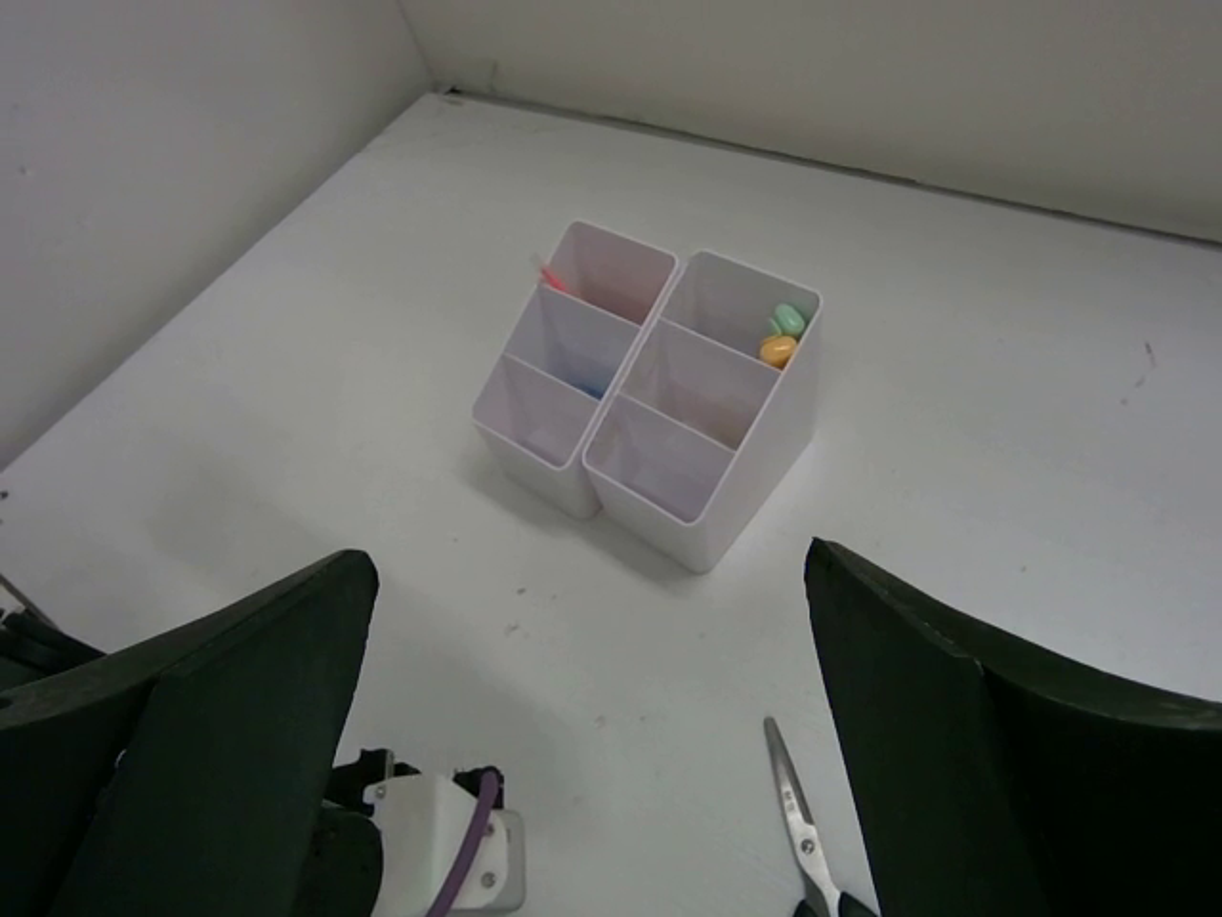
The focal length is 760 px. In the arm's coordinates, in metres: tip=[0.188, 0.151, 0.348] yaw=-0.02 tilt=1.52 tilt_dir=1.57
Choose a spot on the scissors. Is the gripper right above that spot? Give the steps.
Scissors: pixel (799, 822)
Spot straight below the gripper: (726, 855)
Error right in the image ≈ 0.041 m
Error up in the image ≈ 0.015 m
Image right, in the arm's axes = (cos(yaw), sin(yaw)) = (cos(-0.02), sin(-0.02)) = (1.000, -0.020)
Image up, in the arm's axes = (-sin(yaw), cos(yaw)) = (0.020, 1.000)
Move = error right × image right + error up × image up = 0.041 × (1.000, -0.020) + 0.015 × (0.020, 1.000) = (0.041, 0.014) m
Goal = tip + move = (0.188, 0.151) + (0.041, 0.014) = (0.229, 0.165) m
Length of the move = √(0.041² + 0.014²) = 0.043 m
Lined up (within 0.02 m)? 0.043 ≥ 0.02, so no
